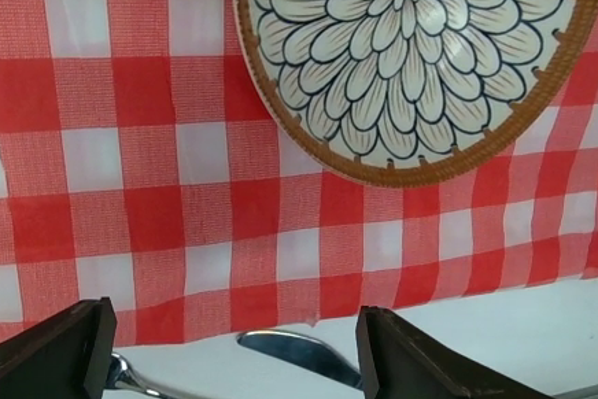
The gripper's remaining advance to be level with the plate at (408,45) is 19.2 centimeters.
Taken left-right from the claw, the plate is located 8.8 centimeters to the right.
